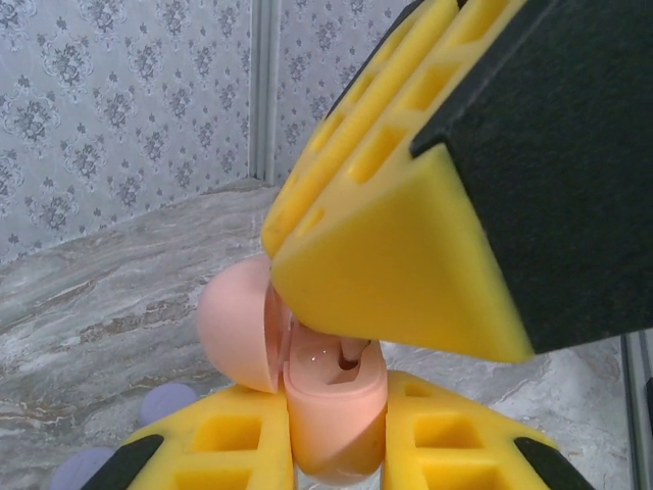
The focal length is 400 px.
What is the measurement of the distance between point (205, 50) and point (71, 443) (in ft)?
2.067

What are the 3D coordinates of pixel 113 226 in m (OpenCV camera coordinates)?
(-0.330, -0.030, 0.623)

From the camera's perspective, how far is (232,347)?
7.0 centimetres

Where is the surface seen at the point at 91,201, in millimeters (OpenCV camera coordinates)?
(-359, -67, 611)

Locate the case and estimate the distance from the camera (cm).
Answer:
(337, 408), 6.7 cm

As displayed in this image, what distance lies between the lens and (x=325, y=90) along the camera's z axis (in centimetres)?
79.5

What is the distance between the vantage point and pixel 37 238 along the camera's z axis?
55.9cm

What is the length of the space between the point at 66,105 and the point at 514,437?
64.1cm

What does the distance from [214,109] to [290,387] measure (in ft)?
2.557

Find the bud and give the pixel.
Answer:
[348,354]

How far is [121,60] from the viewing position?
1.893ft

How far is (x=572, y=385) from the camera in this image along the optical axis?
43.8 centimetres

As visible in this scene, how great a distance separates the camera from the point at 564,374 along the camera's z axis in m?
0.451

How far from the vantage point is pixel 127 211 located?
674mm

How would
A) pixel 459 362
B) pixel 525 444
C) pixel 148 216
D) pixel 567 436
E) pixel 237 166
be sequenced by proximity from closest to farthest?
pixel 525 444 < pixel 567 436 < pixel 459 362 < pixel 148 216 < pixel 237 166

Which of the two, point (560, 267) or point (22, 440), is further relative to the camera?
point (22, 440)

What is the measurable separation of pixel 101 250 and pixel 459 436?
59.6 centimetres

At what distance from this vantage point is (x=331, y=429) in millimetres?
68
